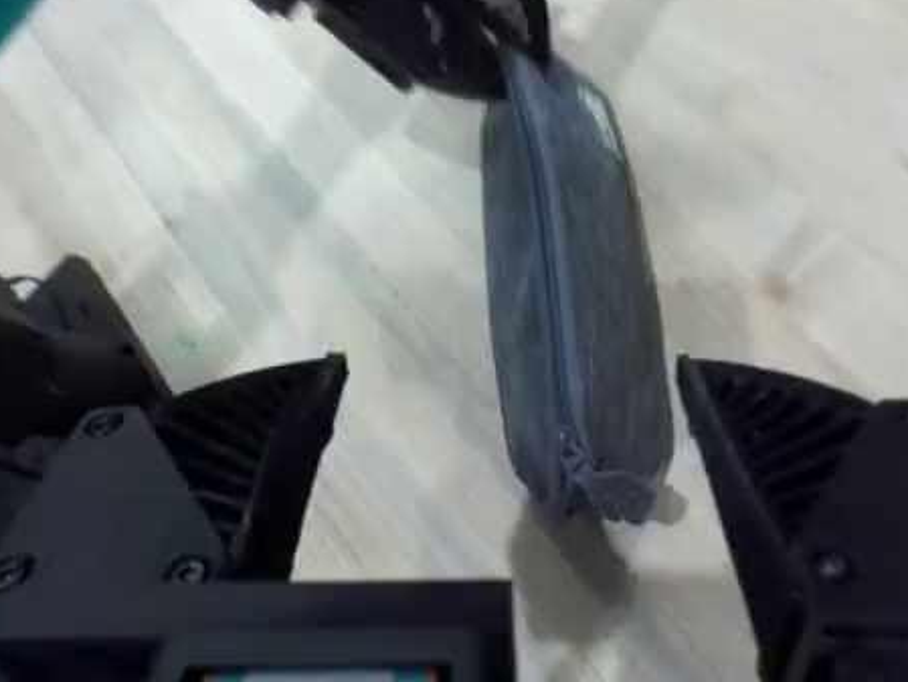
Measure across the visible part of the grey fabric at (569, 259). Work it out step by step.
Real size ≈ 19.9 cm
Endpoints: (549, 71), (596, 514)
Apparent size = √((596 − 549)² + (514 − 71)²) = 445 px
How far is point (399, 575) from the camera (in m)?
0.391
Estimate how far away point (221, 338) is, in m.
0.464
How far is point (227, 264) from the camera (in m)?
0.475
